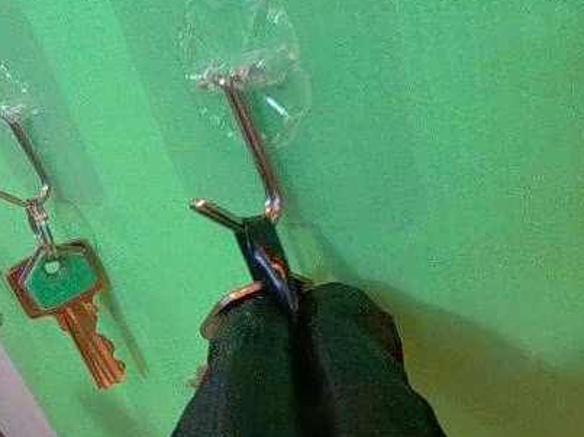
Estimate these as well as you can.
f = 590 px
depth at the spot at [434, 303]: 3.7 inches
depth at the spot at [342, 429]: 2.7 inches
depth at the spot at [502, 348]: 3.6 inches
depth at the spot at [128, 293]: 6.7 inches
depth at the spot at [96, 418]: 10.5 inches
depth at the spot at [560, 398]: 3.5 inches
